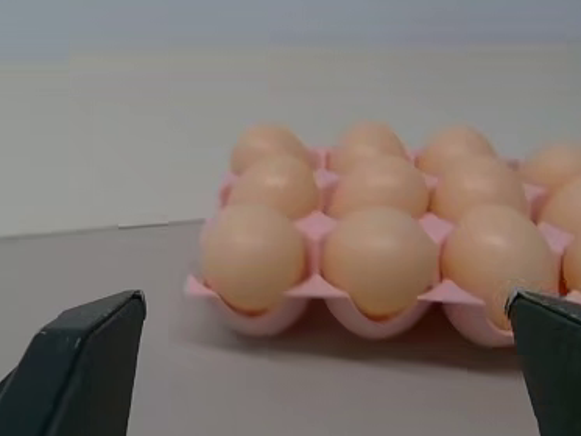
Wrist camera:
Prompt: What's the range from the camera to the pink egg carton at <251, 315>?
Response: roughly 22 cm

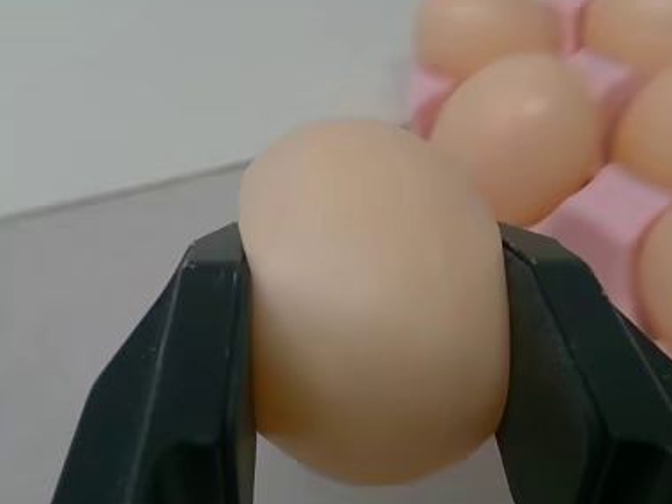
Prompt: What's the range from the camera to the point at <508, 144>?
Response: roughly 16 cm

